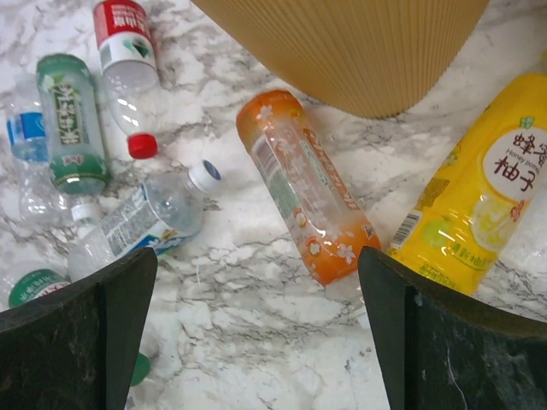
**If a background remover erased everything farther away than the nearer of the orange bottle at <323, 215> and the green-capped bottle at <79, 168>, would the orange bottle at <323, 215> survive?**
yes

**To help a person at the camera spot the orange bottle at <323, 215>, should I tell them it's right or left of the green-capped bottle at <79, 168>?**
right

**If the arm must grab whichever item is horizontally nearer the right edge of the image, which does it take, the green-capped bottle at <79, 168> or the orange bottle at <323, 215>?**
the orange bottle

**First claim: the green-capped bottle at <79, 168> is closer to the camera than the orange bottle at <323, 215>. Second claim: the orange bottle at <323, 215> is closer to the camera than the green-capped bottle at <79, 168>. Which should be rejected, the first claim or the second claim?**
the first claim

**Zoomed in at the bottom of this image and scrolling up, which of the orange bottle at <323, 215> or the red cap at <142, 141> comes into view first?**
the orange bottle

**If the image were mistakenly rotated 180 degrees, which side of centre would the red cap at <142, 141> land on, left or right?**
right

